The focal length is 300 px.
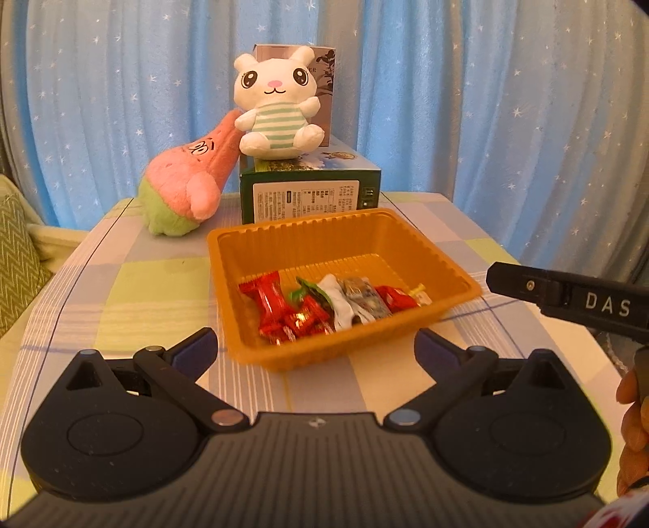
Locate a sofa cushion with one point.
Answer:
[16,260]

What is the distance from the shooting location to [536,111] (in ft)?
1.897

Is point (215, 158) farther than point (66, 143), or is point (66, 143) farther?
point (66, 143)

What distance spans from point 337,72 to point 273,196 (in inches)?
14.23

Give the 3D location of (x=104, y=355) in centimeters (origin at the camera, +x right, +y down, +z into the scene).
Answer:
(-24.3, 11.3, 27.3)

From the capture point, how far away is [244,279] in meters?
0.404

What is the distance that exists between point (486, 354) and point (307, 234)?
346mm

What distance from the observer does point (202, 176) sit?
446 millimetres

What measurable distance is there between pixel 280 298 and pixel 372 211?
207 mm

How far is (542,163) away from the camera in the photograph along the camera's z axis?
0.673 metres

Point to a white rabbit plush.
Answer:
(276,102)

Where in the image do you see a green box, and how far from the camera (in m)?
(308, 191), 0.422 m

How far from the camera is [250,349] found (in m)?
0.228

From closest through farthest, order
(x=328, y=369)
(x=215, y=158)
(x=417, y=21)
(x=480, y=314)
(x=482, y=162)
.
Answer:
(x=328, y=369) < (x=480, y=314) < (x=215, y=158) < (x=417, y=21) < (x=482, y=162)

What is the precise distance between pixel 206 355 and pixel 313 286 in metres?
0.239

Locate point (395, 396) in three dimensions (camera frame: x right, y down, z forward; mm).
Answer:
(79, 140, 274)

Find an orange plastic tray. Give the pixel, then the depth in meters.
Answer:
(406, 240), 0.416 meters

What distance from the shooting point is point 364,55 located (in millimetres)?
569

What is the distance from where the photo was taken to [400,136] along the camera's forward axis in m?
0.747

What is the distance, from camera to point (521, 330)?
343 mm

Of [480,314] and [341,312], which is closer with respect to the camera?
[341,312]
